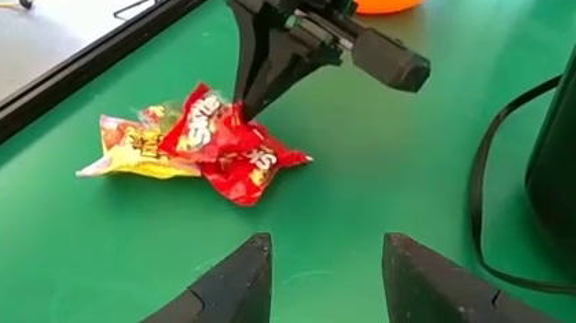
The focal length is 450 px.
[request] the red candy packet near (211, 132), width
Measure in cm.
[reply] About 4.7 centimeters across.
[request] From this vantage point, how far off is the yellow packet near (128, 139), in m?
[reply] I'd estimate 0.297 meters.
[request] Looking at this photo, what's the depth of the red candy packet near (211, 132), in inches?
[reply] 11.2 inches or so.
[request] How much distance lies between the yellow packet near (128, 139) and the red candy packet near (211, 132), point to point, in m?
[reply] About 0.058 meters apart.
